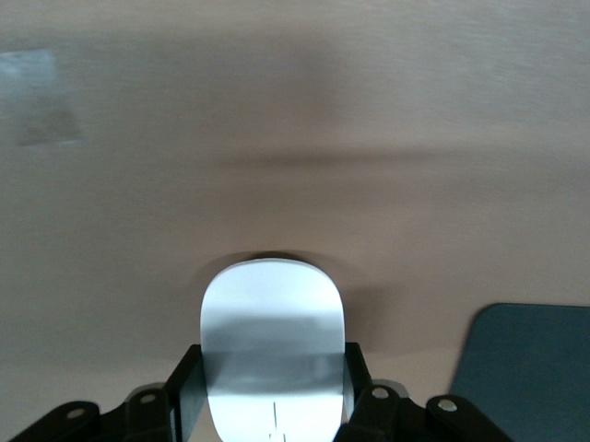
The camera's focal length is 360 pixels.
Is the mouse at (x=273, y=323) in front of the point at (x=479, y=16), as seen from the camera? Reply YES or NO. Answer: NO.
